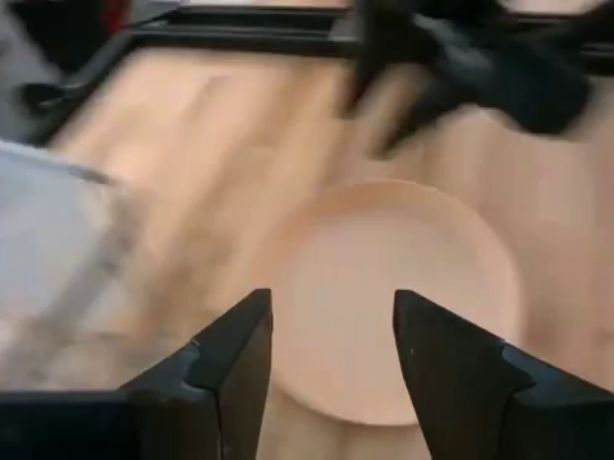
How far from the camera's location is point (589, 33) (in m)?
0.386

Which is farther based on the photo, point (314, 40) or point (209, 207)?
point (314, 40)

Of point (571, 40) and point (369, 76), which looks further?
point (571, 40)

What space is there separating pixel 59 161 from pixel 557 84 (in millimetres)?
236

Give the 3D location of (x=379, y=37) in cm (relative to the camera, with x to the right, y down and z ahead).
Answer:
(4.3, -11.5, 24.9)

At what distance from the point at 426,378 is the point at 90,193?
207mm

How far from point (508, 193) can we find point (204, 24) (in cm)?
43.8

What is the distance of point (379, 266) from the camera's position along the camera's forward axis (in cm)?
31.8

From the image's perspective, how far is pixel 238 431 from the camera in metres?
0.068

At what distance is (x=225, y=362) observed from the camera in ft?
0.216

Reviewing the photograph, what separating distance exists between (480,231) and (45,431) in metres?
0.322

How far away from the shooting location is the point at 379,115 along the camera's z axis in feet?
1.363

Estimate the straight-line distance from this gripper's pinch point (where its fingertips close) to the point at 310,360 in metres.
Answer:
0.186

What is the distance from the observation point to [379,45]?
25.2cm

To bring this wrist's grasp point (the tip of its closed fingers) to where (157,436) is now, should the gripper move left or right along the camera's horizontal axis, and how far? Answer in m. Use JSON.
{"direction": "left", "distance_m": 0.021}

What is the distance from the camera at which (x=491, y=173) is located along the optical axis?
14.01 inches

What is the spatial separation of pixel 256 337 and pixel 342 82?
0.419m

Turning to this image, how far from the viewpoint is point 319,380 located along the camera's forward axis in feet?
0.896

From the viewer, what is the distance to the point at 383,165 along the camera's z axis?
377 mm

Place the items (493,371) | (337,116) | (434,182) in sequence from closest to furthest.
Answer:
(493,371)
(434,182)
(337,116)

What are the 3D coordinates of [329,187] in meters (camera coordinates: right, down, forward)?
(0.020, -0.038, 0.371)

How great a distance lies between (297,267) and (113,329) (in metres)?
0.151

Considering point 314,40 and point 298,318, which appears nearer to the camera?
point 298,318

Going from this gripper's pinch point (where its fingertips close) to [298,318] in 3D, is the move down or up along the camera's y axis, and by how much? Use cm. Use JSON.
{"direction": "down", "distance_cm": 4.4}

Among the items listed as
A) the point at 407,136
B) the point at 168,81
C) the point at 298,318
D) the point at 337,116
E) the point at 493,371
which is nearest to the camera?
the point at 493,371

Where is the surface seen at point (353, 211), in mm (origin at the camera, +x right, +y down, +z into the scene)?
(39, -16, 352)

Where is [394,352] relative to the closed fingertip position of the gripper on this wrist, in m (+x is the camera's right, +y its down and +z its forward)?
(0.051, 0.061, 0.167)
